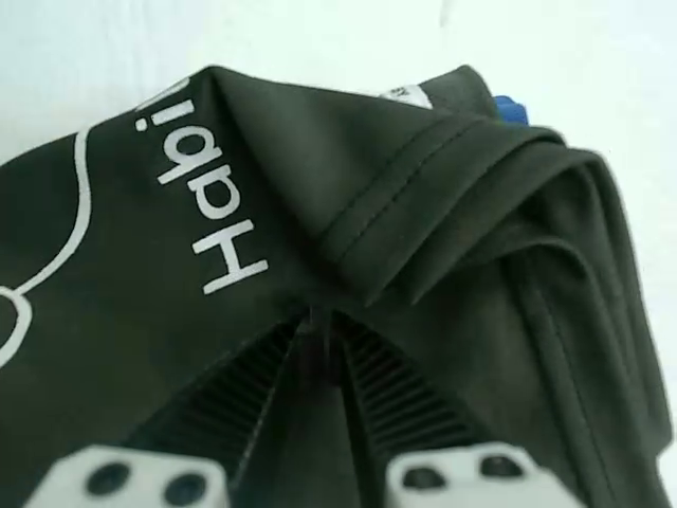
estimated 3D distance, the black shirt near (316, 180) to the spot at pixel (76, 41):
13.0 centimeters
d(the spot at pixel (538, 48), the spot at pixel (590, 93)):
3.0 centimeters
the spot at pixel (58, 367) vs the spot at pixel (590, 93) farther:
the spot at pixel (590, 93)
